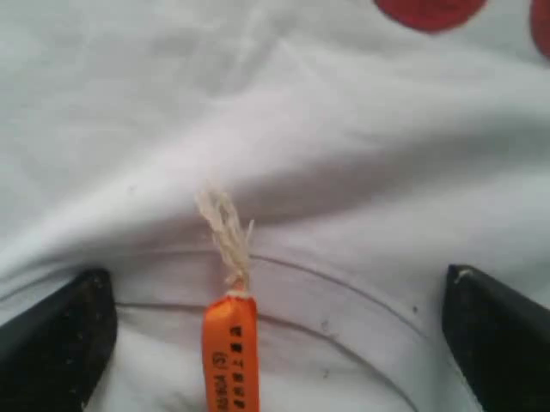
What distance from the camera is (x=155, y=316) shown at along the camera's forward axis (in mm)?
113

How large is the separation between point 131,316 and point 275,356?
4.0 cm

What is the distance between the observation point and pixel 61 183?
4.17 inches

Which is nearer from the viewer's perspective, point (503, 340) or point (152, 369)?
point (503, 340)

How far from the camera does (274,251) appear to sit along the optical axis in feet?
0.370

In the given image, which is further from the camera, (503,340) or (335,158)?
(335,158)

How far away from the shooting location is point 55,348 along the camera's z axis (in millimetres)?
91

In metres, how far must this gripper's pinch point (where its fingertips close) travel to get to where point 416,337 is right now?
0.040

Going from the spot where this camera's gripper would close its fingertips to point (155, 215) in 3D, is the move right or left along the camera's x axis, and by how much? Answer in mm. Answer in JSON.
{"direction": "left", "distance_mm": 32}

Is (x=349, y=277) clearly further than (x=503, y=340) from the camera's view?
Yes

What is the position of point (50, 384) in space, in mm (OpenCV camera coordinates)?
(-46, 41, 89)

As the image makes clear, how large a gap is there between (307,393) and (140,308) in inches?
2.04

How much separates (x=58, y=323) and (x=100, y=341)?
0.021 m

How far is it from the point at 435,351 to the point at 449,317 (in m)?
0.013

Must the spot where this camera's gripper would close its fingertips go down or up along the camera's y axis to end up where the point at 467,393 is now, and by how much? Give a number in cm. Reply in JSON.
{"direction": "down", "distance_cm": 2.8}

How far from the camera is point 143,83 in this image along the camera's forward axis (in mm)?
105

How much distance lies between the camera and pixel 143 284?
112mm

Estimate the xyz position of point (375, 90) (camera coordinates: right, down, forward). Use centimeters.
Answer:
(2.7, -2.5, 11.0)

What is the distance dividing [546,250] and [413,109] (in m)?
0.056

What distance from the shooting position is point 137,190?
0.108m

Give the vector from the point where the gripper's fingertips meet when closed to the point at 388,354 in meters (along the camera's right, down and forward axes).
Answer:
(0.031, 0.015, 0.001)

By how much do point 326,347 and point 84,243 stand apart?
70 mm

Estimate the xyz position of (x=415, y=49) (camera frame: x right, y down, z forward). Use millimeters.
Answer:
(37, -36, 110)

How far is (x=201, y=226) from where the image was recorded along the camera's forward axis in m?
0.110

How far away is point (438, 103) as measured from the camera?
11.2cm
